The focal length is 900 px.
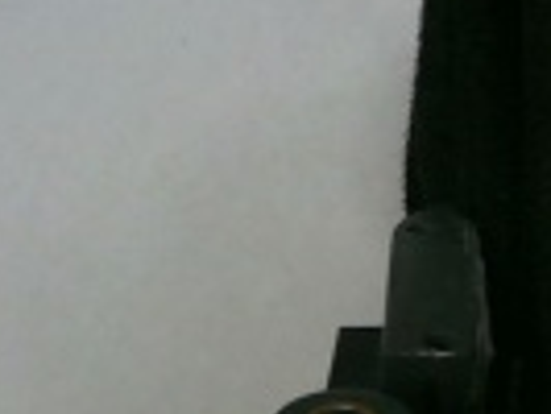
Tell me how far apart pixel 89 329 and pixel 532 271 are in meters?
0.082

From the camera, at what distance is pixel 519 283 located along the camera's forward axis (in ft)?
0.287

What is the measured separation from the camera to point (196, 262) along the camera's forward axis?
147 mm

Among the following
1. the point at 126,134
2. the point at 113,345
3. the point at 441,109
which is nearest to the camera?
the point at 441,109

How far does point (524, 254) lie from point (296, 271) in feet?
0.186

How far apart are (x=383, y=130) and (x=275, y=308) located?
34 millimetres

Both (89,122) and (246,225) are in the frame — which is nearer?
(246,225)

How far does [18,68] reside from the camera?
0.182m

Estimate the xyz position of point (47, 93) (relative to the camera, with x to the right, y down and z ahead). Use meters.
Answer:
(-0.041, -0.021, 0.177)

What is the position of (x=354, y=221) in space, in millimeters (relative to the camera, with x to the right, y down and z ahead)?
(13, 2, 141)

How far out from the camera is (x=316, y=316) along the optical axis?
13.5 cm

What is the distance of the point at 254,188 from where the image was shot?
15.1 centimetres

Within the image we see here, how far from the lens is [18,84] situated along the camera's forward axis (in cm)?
18.0

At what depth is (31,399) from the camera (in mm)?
145

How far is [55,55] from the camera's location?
0.181m

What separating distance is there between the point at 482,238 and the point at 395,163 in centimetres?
5.3

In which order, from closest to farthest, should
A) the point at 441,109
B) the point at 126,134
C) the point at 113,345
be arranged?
1. the point at 441,109
2. the point at 113,345
3. the point at 126,134

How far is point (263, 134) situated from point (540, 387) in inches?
3.29

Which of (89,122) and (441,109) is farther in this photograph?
(89,122)

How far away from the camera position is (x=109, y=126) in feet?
0.551

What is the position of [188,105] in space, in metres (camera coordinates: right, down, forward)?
(-0.014, -0.018, 0.164)
